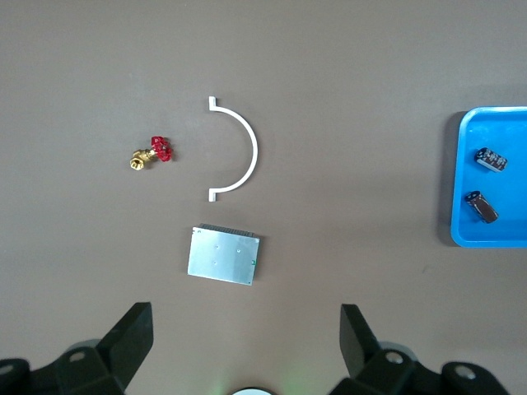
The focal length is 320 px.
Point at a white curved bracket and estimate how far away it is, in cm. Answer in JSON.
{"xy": [212, 107], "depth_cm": 59.6}
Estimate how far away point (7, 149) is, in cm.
63.7
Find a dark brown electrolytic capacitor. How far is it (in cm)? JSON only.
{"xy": [476, 201], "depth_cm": 59.8}
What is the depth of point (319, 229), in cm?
64.4
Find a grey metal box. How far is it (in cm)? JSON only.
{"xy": [224, 253], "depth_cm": 61.9}
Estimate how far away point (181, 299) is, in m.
0.678
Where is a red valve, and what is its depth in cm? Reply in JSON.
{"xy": [160, 144], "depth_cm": 58.7}
